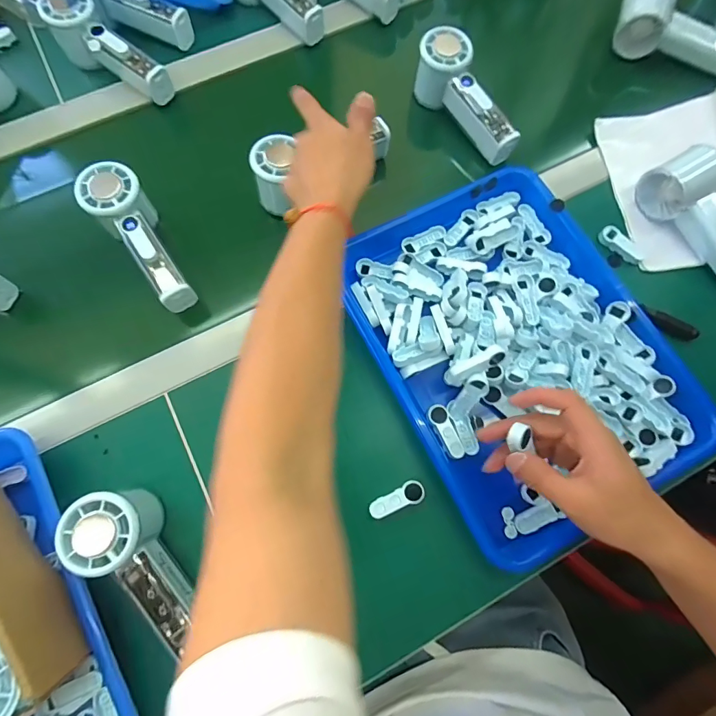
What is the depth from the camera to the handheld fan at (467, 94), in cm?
46.6
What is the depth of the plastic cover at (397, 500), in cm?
35.8
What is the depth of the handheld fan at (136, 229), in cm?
40.9
